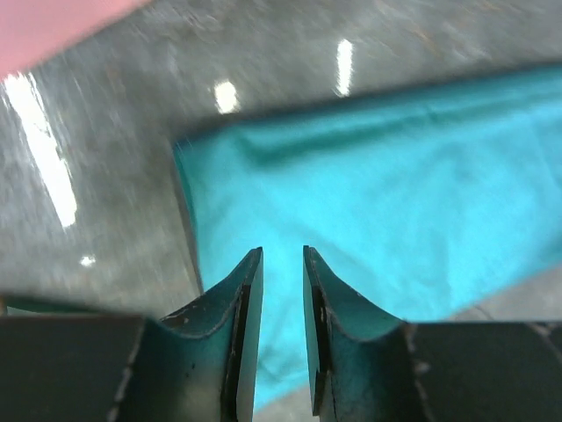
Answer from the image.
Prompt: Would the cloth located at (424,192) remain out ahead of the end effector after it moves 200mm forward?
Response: Nope

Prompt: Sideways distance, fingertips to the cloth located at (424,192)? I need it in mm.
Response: right: 107

